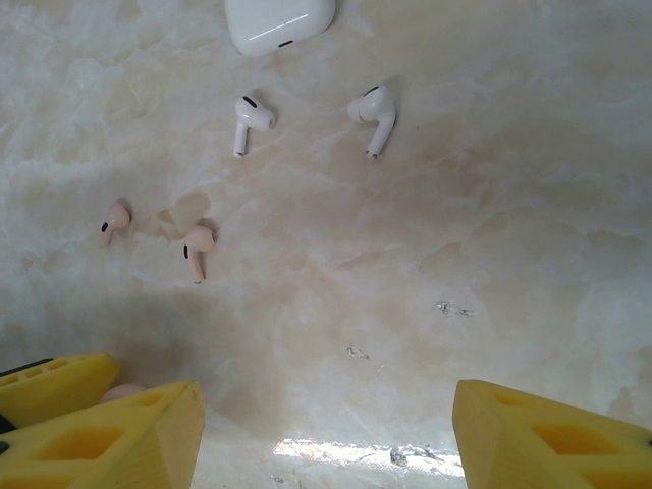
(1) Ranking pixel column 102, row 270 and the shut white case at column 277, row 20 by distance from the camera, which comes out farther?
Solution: Pixel column 102, row 270.
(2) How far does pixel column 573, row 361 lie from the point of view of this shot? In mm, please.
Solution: 168 millimetres.
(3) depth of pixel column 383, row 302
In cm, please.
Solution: 19.7 centimetres.
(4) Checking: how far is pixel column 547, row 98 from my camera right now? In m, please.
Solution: 0.173 metres.
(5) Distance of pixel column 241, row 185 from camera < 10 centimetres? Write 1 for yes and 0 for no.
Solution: 0
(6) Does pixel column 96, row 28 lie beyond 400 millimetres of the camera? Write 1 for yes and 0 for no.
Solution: 0
